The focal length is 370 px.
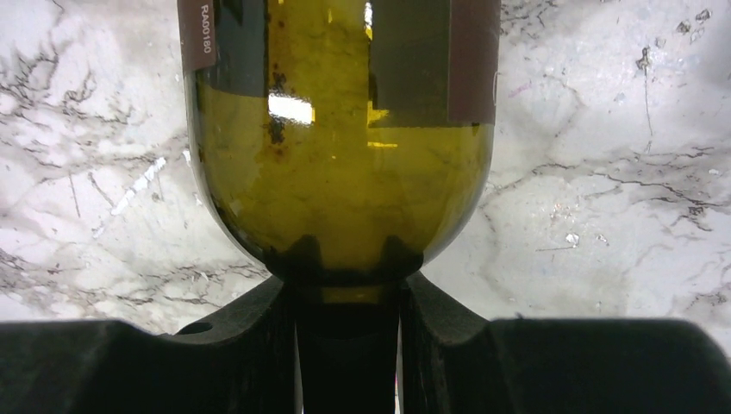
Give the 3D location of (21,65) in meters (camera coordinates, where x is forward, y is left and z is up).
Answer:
(0.228, 0.213, 0.088)

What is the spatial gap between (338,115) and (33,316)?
351 mm

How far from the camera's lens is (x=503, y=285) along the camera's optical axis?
0.197m

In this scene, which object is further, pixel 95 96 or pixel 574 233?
pixel 95 96

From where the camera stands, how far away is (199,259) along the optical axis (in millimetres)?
237

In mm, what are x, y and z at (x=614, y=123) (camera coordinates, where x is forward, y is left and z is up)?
(165, -110, 38)

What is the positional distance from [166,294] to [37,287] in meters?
0.116

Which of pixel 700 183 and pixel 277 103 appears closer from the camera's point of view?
pixel 277 103

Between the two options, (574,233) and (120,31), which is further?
(120,31)

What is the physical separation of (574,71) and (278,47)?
14.6cm

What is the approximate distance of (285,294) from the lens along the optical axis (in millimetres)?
100

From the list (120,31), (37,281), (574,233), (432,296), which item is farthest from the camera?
(37,281)

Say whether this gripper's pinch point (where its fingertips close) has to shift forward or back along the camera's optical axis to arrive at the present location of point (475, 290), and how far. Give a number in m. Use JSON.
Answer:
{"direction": "forward", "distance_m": 0.052}

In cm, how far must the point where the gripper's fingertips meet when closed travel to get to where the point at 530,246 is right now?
9.6

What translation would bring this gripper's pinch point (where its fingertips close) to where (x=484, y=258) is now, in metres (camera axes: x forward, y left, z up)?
(0.046, -0.066, -0.007)

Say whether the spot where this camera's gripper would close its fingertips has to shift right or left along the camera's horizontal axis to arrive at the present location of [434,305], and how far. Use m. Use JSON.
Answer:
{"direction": "right", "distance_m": 0.021}

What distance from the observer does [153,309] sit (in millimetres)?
258

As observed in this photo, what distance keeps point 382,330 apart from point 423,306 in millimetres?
17

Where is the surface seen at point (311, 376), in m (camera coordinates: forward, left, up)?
(0.105, 0.016, -0.047)

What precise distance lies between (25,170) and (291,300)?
10.35 inches

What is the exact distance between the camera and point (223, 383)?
2.18 inches

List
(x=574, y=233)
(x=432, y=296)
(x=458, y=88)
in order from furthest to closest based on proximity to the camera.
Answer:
(x=574, y=233)
(x=432, y=296)
(x=458, y=88)

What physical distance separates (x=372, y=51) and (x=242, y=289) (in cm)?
20.3

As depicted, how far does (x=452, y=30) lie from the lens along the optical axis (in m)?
0.068

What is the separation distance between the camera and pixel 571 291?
19.0 cm

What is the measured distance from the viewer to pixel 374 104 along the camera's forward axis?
70 millimetres

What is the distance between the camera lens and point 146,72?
0.211m
